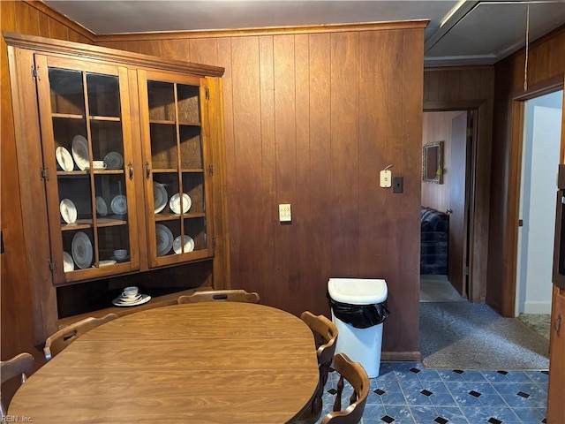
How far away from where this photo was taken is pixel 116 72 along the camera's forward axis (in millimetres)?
2268

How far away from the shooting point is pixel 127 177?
7.70ft

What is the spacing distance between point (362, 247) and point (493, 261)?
1.86 meters

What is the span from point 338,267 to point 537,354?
165 cm

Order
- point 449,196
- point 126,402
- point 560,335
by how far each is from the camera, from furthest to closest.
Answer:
point 449,196 > point 560,335 > point 126,402

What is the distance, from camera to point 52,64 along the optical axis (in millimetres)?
2064

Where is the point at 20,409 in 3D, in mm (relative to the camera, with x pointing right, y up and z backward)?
(-793, -598, -1203)

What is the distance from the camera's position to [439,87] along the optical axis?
3.88 metres

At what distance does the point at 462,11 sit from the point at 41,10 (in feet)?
7.96

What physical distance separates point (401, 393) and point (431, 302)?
6.04 ft

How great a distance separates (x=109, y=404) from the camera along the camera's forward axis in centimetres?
123

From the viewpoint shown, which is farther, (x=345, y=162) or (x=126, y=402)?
(x=345, y=162)

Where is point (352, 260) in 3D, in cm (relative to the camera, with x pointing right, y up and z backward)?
(50, -35, -285)

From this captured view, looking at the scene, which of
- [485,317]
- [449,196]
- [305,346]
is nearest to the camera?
[305,346]

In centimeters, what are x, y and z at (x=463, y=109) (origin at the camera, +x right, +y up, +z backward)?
(179, 101, -395)

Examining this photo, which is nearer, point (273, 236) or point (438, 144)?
point (273, 236)

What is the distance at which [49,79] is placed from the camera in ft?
6.82

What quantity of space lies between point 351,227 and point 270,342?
136 centimetres

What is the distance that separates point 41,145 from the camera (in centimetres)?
207

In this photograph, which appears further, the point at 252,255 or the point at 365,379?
the point at 252,255

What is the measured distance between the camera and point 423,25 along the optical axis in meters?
2.59

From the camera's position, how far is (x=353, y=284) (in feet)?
8.96

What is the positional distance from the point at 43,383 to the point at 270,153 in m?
1.89
